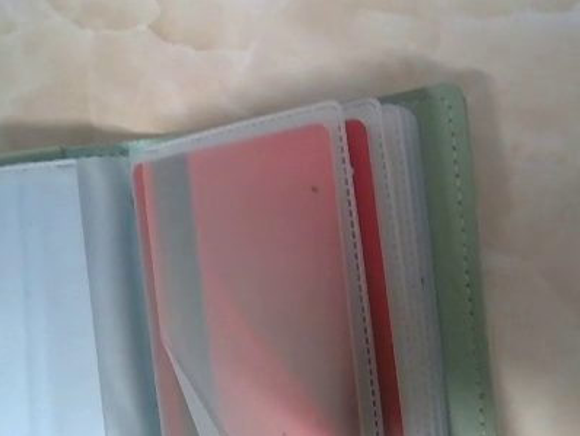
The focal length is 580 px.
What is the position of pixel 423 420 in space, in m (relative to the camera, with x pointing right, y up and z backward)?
(0.028, -0.042, -0.114)

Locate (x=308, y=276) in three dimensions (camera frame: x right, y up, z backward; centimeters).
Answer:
(0.4, -1.2, -11.7)

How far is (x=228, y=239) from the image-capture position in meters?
0.126

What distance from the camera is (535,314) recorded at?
123 millimetres

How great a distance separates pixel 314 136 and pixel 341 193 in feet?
0.042

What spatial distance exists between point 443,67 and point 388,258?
0.158 ft

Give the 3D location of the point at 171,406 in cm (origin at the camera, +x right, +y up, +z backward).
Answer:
(-2.8, -4.4, -13.4)

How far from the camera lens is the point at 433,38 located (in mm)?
132

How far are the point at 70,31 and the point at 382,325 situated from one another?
0.117 m

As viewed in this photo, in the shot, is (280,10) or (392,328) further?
(280,10)

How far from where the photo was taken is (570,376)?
120 mm

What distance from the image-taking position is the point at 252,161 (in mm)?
123

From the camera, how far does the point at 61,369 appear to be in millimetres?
143

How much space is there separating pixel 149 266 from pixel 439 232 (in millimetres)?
68

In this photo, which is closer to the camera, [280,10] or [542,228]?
[542,228]

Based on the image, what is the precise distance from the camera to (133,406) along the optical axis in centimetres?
14.1

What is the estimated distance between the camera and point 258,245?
0.122 metres

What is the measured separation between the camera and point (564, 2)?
0.405 feet

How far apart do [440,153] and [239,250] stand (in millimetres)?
50

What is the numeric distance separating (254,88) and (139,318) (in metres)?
0.064

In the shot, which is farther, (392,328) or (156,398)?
(156,398)
